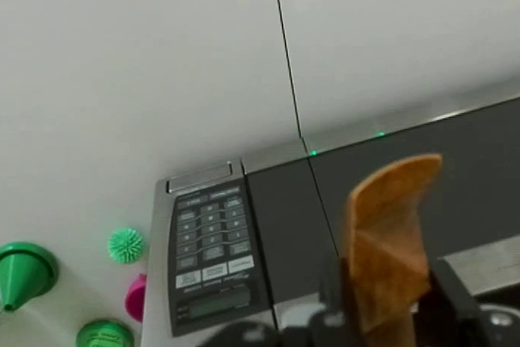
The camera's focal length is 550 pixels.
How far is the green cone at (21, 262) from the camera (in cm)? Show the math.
Real span ≈ 6.1 cm
Opposite edges: (13, 243), (35, 296)
Span in the image = √((35 - 13)² + (296 - 243)²) = 57 px
Distance = focal length · real span / span in the image = 550 · 6.1 / 57 = 58.9 cm
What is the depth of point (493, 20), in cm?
54.3
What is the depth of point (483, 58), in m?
0.562
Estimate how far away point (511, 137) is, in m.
0.458
